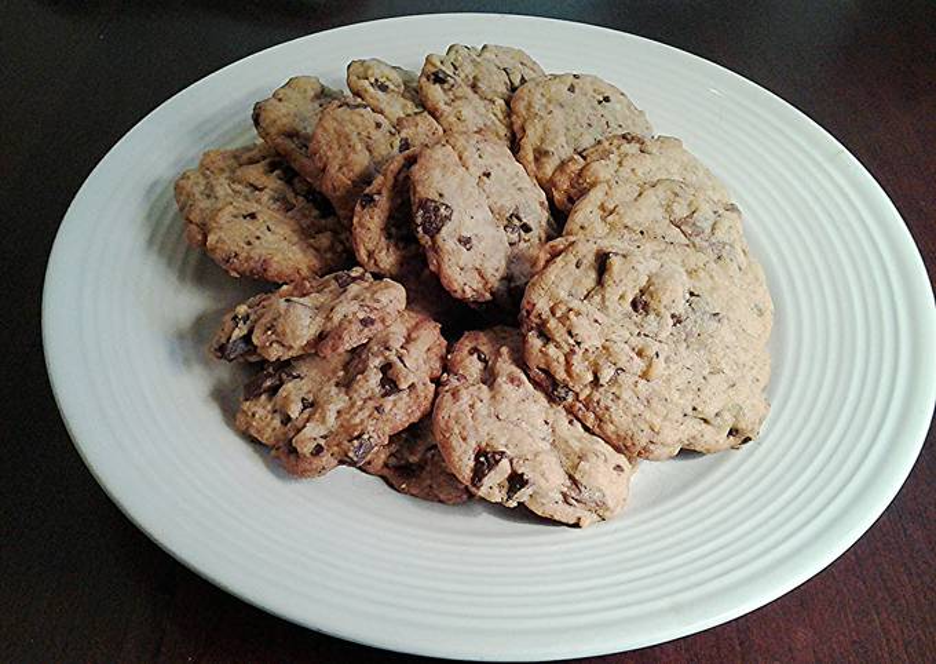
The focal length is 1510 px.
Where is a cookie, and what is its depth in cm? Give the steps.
Pixel: (651, 342)
Opposite edges: (527, 289), (767, 402)
Apparent span = √((767 - 527)² + (402 - 289)²) = 265 px
Real span ≈ 7.7 cm
Depth = focal length × real span / apparent span = 1510 × 7.7 / 265 = 43.9 cm
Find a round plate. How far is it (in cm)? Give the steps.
Pixel: (497, 551)
Opposite edges: (50, 372), (931, 386)
Apparent span = √((931 - 50)² + (386 - 372)²) = 881 px
Real span ≈ 26.4 cm
Depth = focal length × real span / apparent span = 1510 × 26.4 / 881 = 45.2 cm
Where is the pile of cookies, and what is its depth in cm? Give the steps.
Pixel: (481, 284)
Opposite edges: (179, 197), (766, 362)
Apparent span = √((766 - 179)² + (362 - 197)²) = 610 px
Real span ≈ 18.3 cm
Depth = focal length × real span / apparent span = 1510 × 18.3 / 610 = 45.3 cm
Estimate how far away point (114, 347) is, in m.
0.463
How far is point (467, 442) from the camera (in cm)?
42.3
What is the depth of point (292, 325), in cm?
43.6
